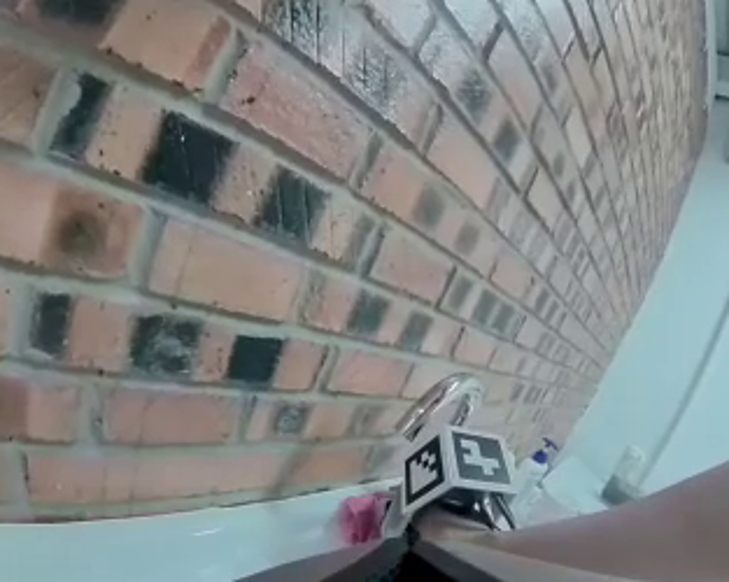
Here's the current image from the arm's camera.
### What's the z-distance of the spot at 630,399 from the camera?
approx. 124.9 centimeters

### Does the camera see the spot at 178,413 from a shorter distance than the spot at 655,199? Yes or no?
yes

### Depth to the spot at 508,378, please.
approx. 62.8 centimeters

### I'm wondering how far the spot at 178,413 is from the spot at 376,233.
approx. 22.3 centimeters

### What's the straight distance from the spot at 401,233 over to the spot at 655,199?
approx. 105.9 centimeters

